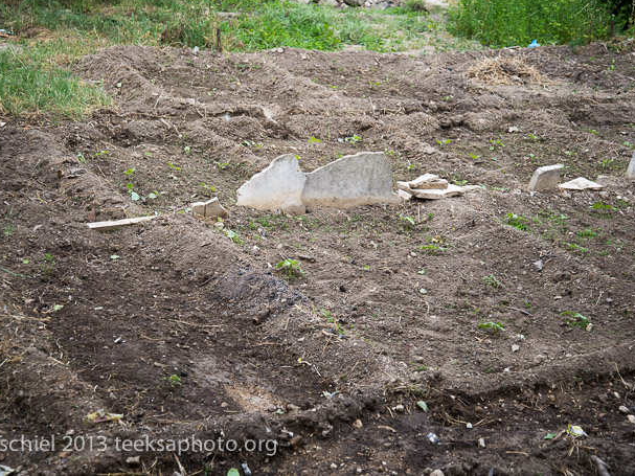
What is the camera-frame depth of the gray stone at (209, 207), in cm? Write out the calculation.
Opposite edges: (191, 210), (225, 209)
True span across the line of sight: about 25.9 cm
Span in pixels = sqrt((225 - 191)^2 + (210 - 209)^2) = 34 px
Focal length: about 590 px
Distance from the camera = focal length * true span / span in pixels = 590 * 25.9 / 34 = 449.4 cm
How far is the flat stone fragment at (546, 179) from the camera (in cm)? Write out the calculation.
Opposite edges: (528, 189), (563, 165)
True span across the line of sight: about 38.4 cm
Span in pixels = sqrt((563 - 528)^2 + (189 - 165)^2) = 42 px
Distance from the camera = focal length * true span / span in pixels = 590 * 38.4 / 42 = 539.4 cm
